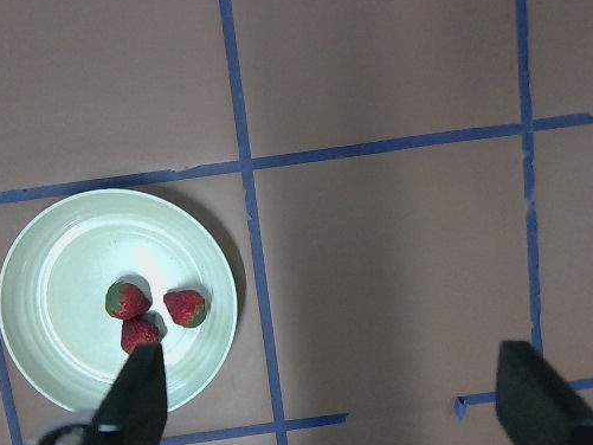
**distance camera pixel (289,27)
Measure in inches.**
17.8 inches

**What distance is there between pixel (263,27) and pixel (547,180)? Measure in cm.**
27.2 centimetres

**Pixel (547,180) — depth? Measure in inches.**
18.8 inches

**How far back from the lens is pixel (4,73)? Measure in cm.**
45.0 centimetres

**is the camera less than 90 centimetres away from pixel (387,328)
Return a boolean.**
True

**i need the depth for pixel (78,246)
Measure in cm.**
46.4 centimetres

